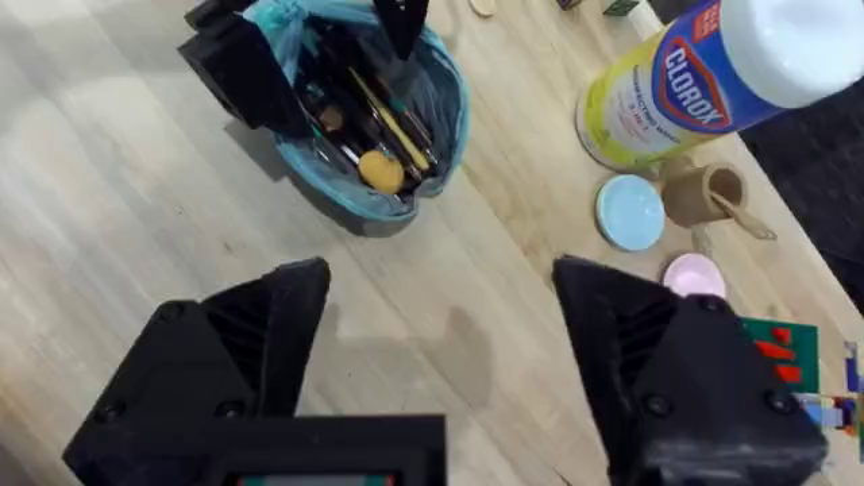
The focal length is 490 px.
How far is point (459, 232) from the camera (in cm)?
46.8
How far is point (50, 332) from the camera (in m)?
0.365
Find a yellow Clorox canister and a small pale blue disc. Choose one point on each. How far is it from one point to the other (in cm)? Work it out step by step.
Yellow Clorox canister: pixel (675, 88), depth ≈ 38.8 cm
Small pale blue disc: pixel (631, 213), depth ≈ 51.2 cm
Difference across the image ≈ 9.4 cm
Depth difference = 51.2 - 38.8 = 12.4 cm
Straight-line distance = √(difference across the image² + depth difference²) = √(9.4² + 12.4²) = 15.6 cm
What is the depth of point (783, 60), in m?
0.322
